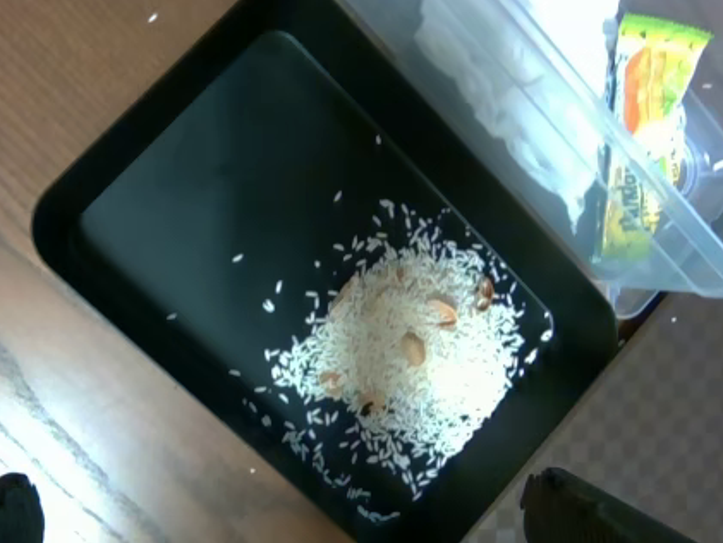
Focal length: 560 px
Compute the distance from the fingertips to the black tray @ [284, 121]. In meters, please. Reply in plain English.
Distance is 0.253 m.

